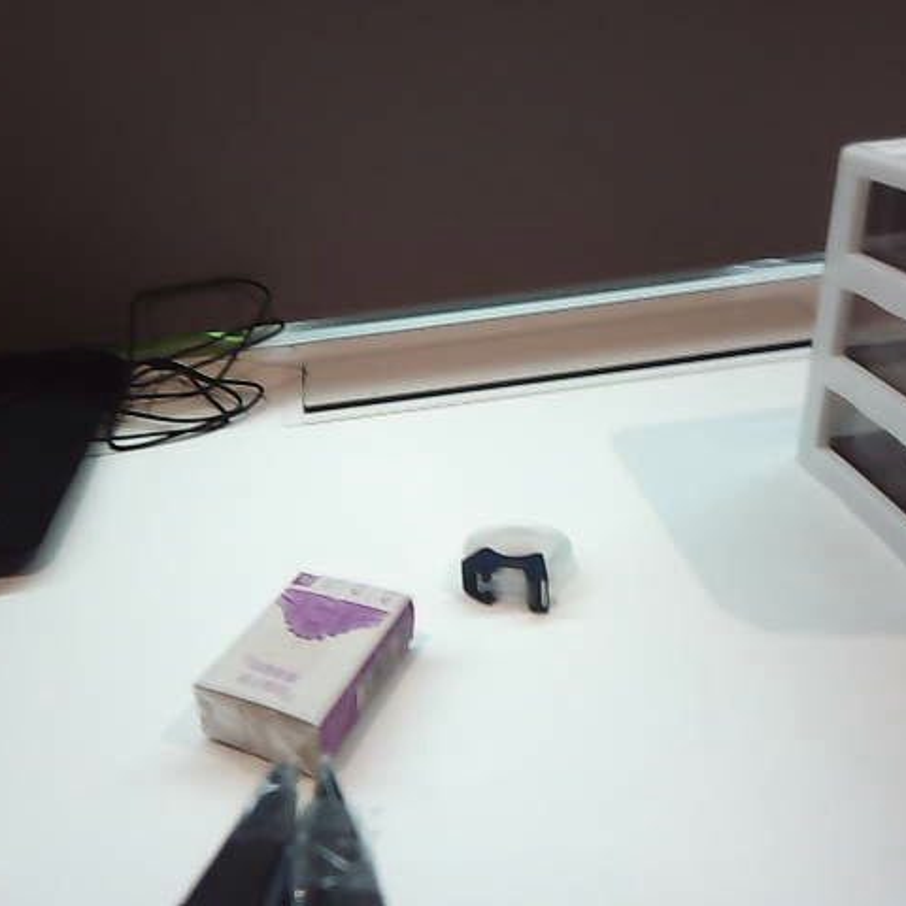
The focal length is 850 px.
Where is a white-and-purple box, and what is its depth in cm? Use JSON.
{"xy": [293, 684], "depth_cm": 30.0}
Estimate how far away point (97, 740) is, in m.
0.324
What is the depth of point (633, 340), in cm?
62.0
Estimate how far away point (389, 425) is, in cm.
54.1
